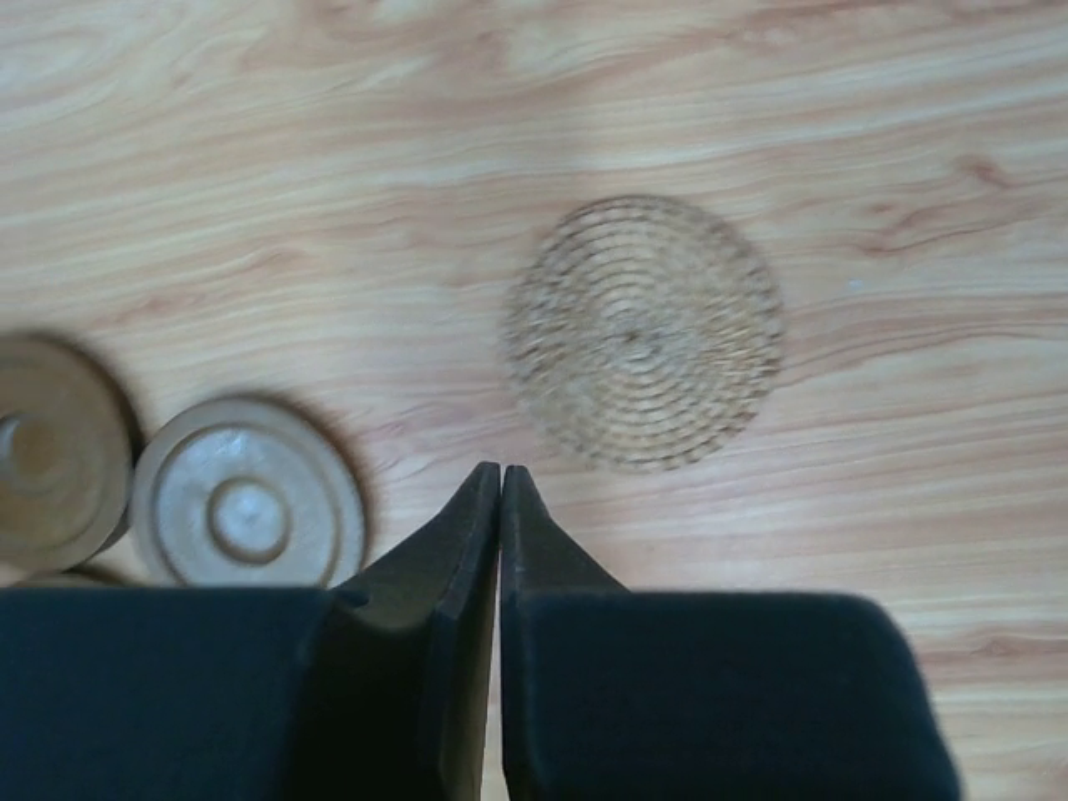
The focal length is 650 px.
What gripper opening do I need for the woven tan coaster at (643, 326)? 10.2 cm
